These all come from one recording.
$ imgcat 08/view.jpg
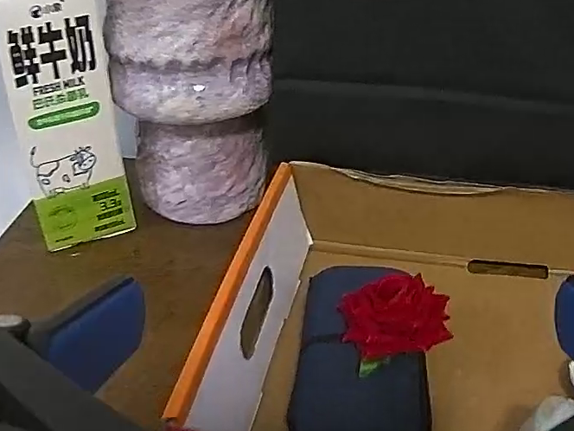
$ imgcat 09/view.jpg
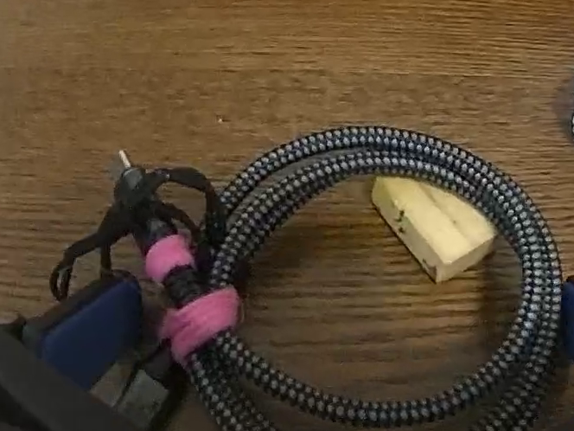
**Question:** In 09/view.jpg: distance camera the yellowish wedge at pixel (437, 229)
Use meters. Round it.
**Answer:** about 0.16 m

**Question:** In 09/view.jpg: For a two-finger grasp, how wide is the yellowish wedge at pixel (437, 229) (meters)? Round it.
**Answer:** about 0.02 m

